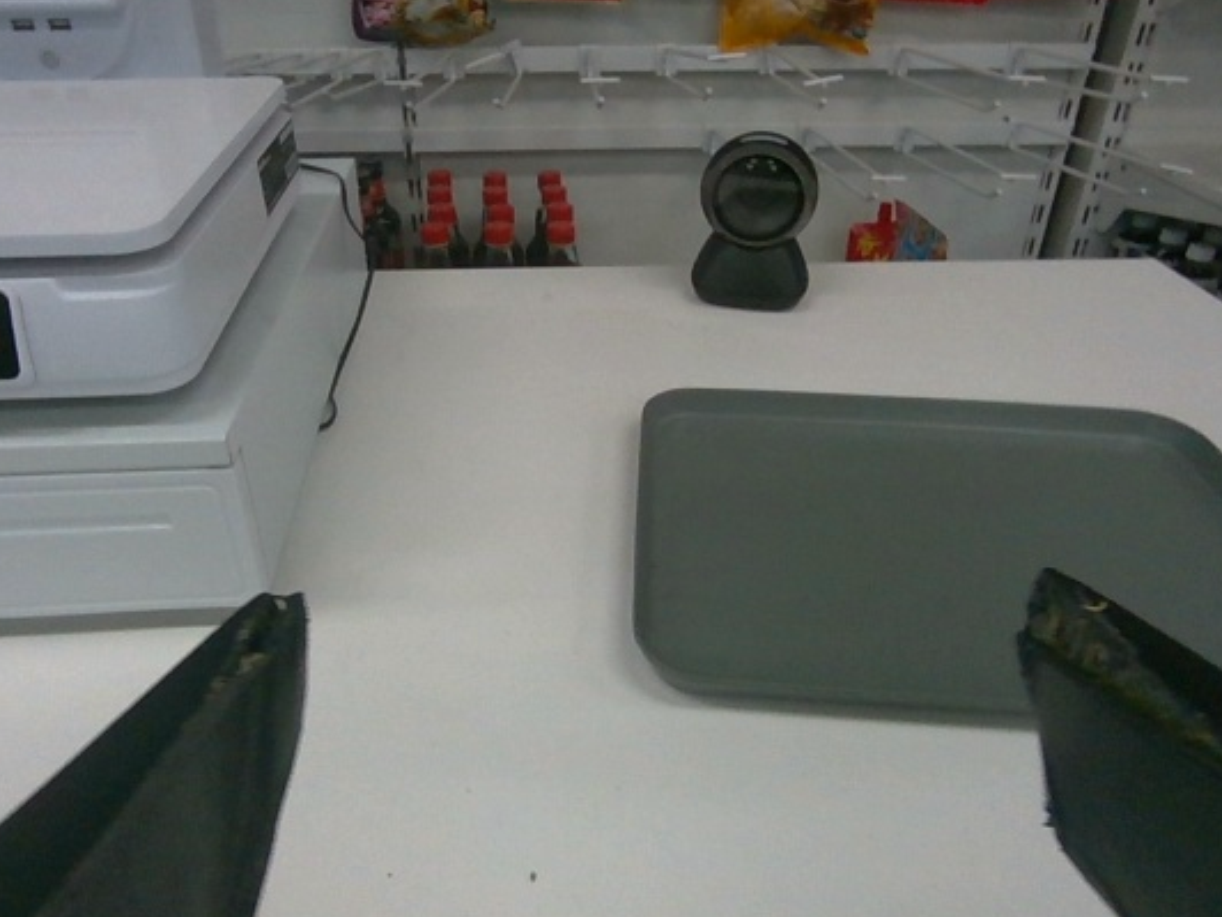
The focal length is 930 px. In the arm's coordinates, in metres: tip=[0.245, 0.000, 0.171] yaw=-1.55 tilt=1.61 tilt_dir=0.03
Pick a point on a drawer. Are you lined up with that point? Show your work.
Drawer: pixel (70, 545)
Where the gripper would land if lowered vertically: below the image
Offset right in the image ≈ -0.223 m
Offset up in the image ≈ 0.246 m
Image right, in the arm's axes = (cos(yaw), sin(yaw)) = (cos(-1.55), sin(-1.55)) = (0.021, -1.000)
Image up, in the arm's axes = (-sin(yaw), cos(yaw)) = (1.000, 0.021)
Move = offset right · image right + offset up · image up = -0.223 · (0.021, -1.000) + 0.246 · (1.000, 0.021) = (0.241, 0.228) m
New position = tip + move = (0.245, 0.000) + (0.241, 0.228) = (0.486, 0.228) m
Distance to move = √(0.241² + 0.228²) = 0.332 m
Lined up (within 0.02 m)? 0.332 ≥ 0.02, so no
